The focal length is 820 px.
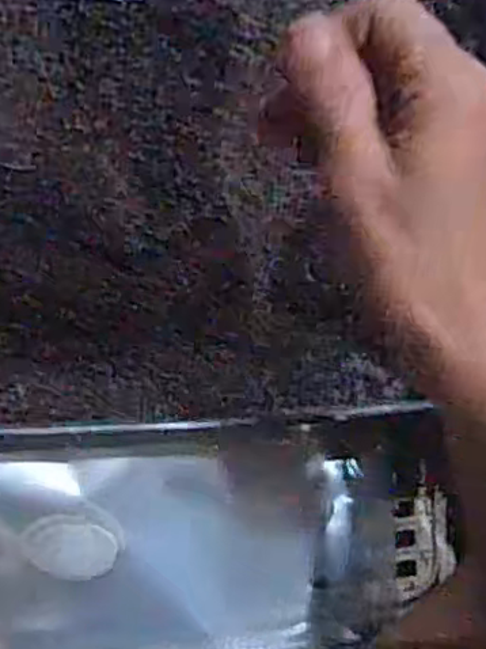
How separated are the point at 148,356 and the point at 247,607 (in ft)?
0.523

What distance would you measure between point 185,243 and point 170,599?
20.8cm

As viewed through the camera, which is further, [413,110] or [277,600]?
[277,600]

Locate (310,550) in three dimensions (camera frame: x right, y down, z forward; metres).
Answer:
(0.040, 0.138, 0.484)

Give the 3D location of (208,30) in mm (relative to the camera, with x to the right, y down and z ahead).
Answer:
(-22, -154, 487)

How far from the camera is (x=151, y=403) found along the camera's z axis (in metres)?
0.482

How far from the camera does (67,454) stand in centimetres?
46.4

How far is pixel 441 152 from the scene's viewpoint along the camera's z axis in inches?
11.94

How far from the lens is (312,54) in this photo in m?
0.308

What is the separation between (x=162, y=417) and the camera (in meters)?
0.481

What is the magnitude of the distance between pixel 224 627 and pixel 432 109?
0.297m

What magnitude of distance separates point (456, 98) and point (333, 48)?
4.5cm

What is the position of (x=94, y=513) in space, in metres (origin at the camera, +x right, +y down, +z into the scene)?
(-0.087, 0.111, 0.460)

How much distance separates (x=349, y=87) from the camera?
0.308 meters

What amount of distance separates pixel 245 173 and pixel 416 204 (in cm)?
21.2

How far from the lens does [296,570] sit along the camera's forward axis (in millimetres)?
475

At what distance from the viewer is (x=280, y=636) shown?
1.496 feet

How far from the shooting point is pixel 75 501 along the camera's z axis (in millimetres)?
458

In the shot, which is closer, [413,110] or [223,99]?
[413,110]

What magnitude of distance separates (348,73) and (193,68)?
19.9 centimetres

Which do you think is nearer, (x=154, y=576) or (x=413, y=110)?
(x=413, y=110)
